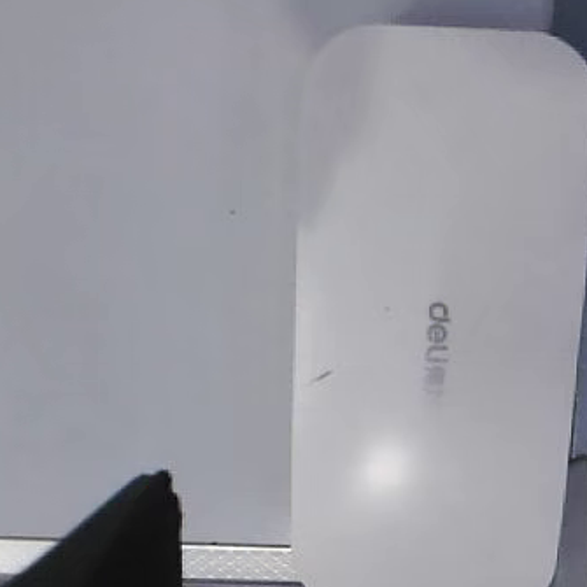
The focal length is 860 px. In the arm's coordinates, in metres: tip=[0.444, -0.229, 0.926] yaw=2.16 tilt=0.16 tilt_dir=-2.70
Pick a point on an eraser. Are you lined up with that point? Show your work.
Eraser: at (440, 316)
Spot straight below the gripper: (384, 385)
Error right in the image ~ 0.011 m
Error up in the image ~ 0.015 m
Image right, in the arm's axes = (cos(yaw), sin(yaw)) = (cos(2.16), sin(2.16)) = (-0.556, 0.831)
Image up, in the arm's axes = (-sin(yaw), cos(yaw)) = (-0.831, -0.556)
Move = error right * image right + error up * image up = 0.011 * (-0.556, 0.831) + 0.015 * (-0.831, -0.556) = (-0.019, 0.001) m
New position = tip + move = (0.444, -0.229) + (-0.019, 0.001) = (0.425, -0.228) m
Length of the move = sqrt((-0.019)**2 + 0.001**2) = 0.019 m
Lined up (within 0.02 m)? 0.019 < 0.02, so yes
